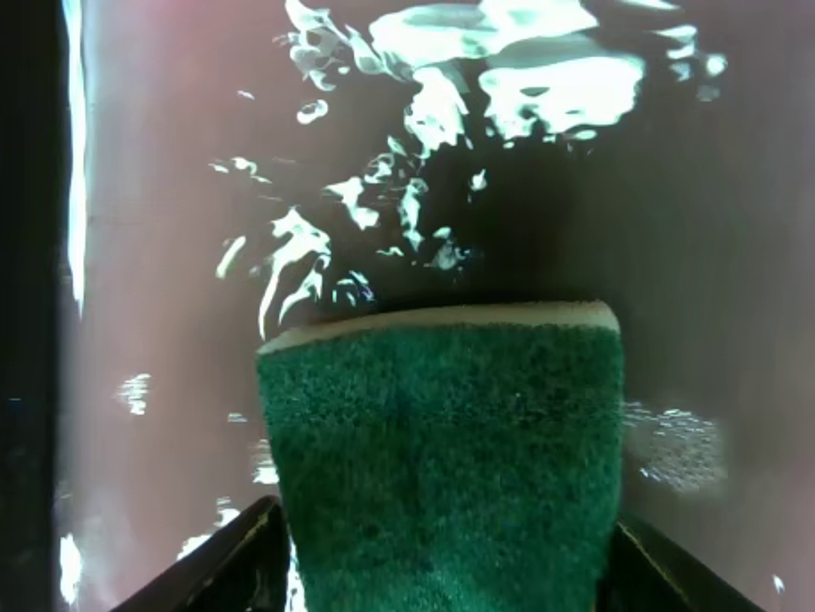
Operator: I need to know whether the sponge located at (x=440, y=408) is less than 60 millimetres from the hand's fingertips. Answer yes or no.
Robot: yes
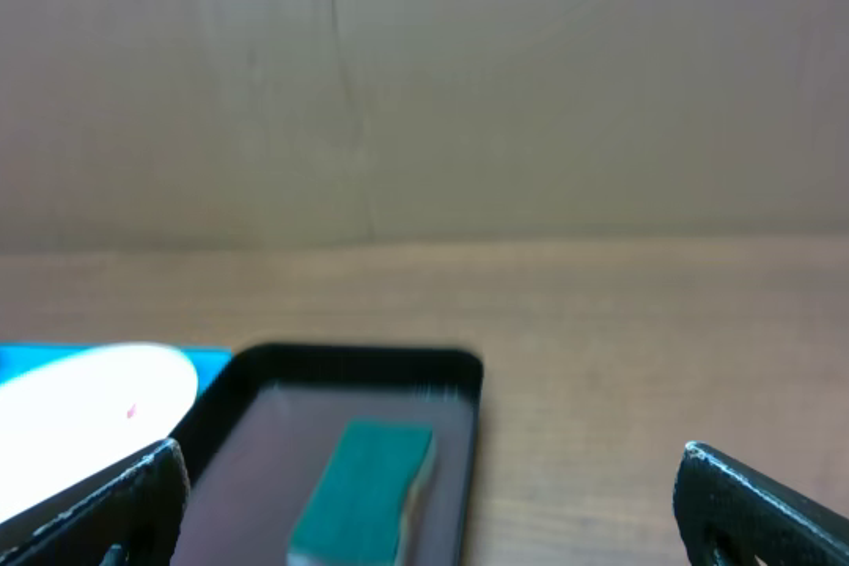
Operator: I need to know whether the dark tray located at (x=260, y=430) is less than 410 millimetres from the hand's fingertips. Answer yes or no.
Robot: yes
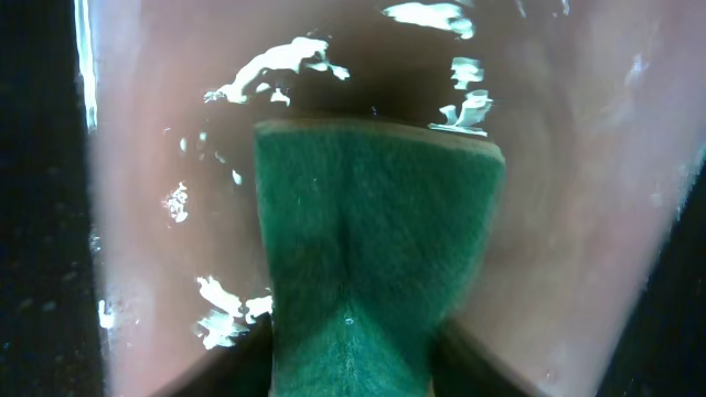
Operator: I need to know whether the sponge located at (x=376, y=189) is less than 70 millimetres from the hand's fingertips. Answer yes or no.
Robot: yes
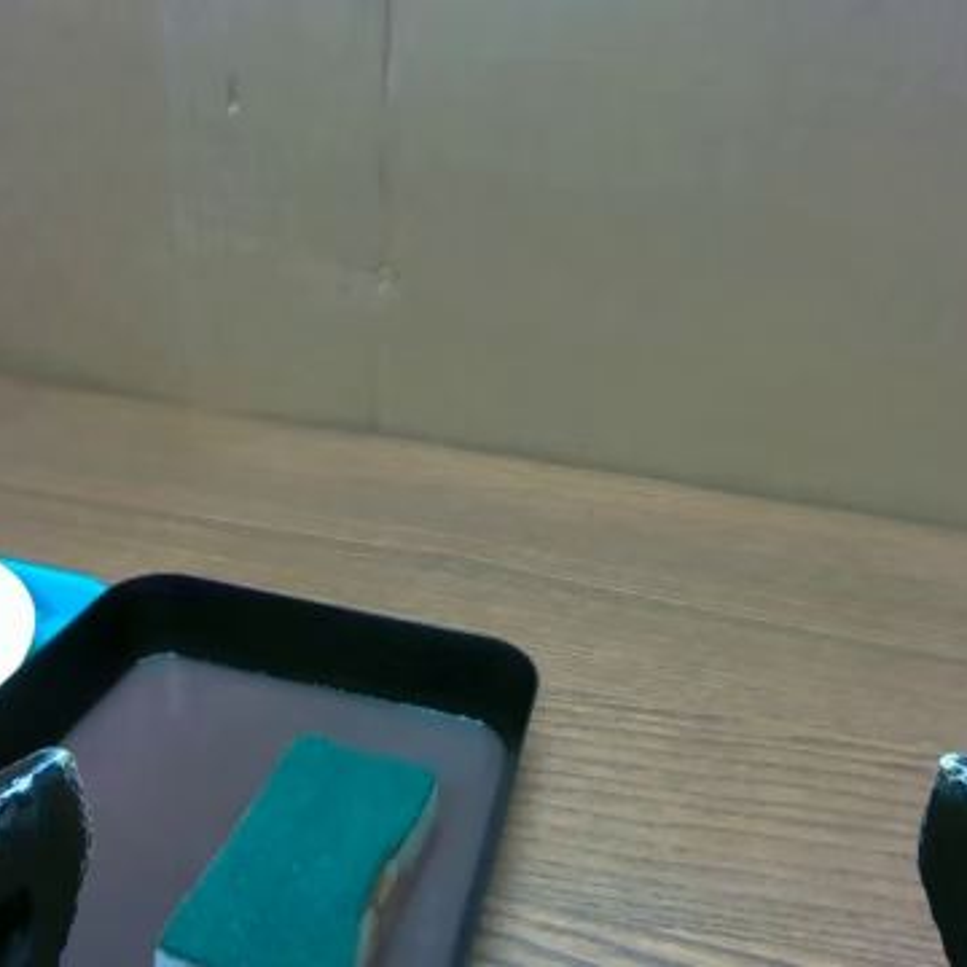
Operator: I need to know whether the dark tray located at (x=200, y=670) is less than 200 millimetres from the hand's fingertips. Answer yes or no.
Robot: no
